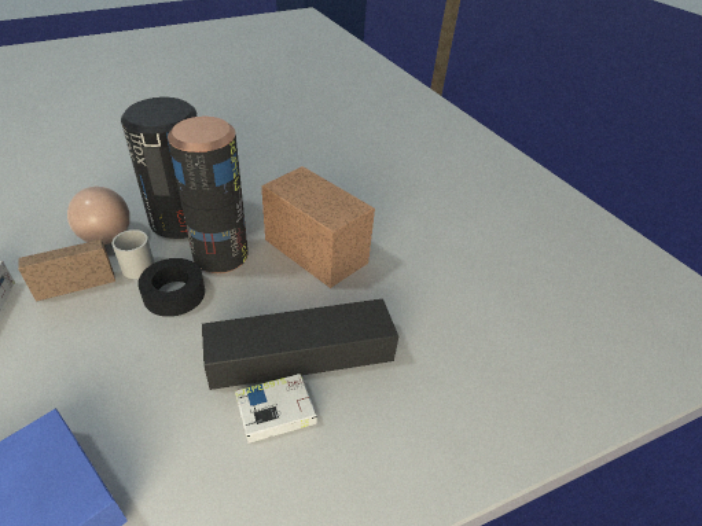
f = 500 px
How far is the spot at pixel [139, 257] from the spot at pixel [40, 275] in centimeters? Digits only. 8.2
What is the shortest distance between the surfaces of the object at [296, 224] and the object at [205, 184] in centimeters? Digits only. 2.3
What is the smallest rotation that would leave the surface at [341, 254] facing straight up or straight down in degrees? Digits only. 90
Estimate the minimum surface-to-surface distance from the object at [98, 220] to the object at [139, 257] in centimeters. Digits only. 1.7
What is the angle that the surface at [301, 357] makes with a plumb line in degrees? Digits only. 1
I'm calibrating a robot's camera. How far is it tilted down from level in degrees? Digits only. 41
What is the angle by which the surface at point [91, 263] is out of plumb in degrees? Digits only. 0
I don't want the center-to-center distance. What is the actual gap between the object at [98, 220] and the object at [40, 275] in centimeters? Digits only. 2.6
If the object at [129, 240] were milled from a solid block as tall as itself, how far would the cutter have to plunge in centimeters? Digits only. 2.5
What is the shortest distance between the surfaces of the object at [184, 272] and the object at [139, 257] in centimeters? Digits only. 1.0
